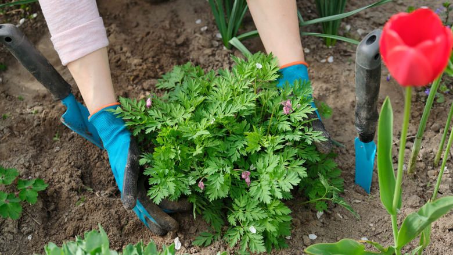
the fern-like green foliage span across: 36.0 cm
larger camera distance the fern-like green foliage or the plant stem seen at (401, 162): the fern-like green foliage
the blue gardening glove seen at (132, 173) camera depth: 81.9 cm
